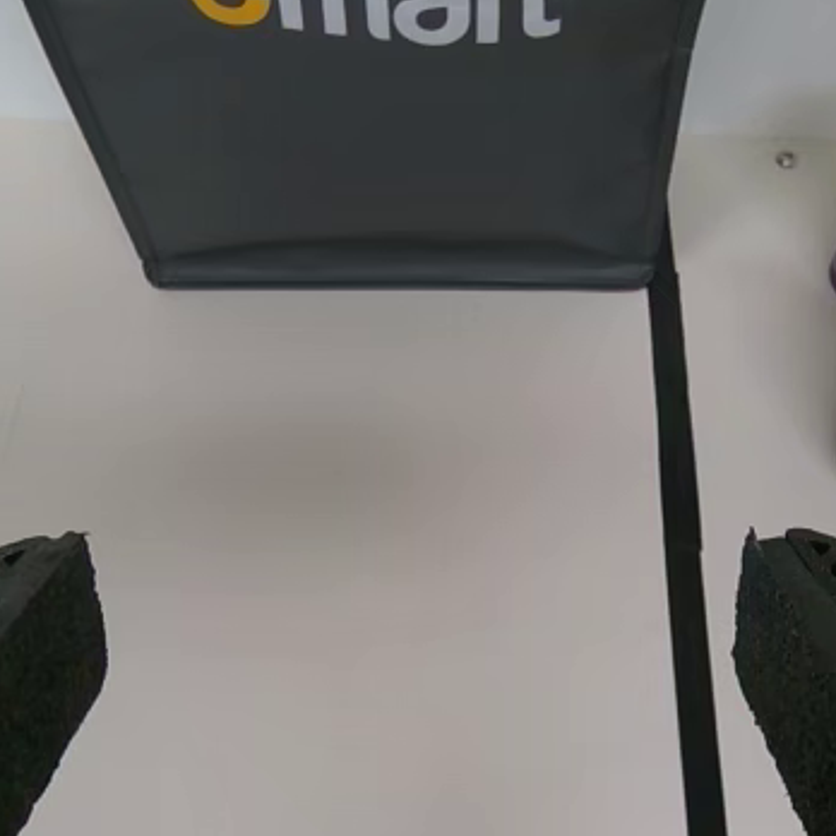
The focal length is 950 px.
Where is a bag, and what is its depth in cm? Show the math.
Location: (392, 104)
Opposite edges: (73, 105), (678, 105)
Size in the image = 678 - 73 = 605 px
Physical size ~ 27.9 cm
Distance = focal length * physical size / size in the image = 950 * 27.9 / 605 = 43.8 cm
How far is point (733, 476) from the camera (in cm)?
49.9
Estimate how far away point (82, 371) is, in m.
0.519
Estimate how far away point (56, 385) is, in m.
0.515
